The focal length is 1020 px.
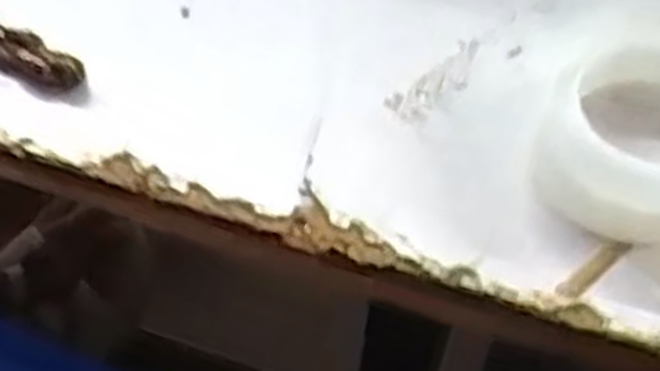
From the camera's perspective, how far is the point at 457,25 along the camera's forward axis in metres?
0.185

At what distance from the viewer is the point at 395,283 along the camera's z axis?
163 mm

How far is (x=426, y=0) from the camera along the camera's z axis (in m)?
0.190

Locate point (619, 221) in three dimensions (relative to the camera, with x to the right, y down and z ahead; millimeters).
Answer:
(43, 6, 158)

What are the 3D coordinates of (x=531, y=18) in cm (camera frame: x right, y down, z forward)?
(3.5, -2.9, 18.6)

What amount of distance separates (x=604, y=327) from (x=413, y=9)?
69 millimetres

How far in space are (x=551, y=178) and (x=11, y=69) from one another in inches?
3.70

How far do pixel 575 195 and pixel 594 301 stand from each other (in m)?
0.016

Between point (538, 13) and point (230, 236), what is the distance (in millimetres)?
69

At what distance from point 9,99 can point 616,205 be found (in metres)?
0.104

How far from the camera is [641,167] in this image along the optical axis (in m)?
0.152

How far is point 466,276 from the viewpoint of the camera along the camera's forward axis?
157 mm

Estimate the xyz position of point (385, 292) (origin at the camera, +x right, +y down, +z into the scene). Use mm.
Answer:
(9, 17, 166)

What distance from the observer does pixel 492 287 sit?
15.6 centimetres

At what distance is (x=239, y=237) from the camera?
0.167 m

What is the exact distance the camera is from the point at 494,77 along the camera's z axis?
0.178 m

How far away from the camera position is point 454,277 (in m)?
0.157
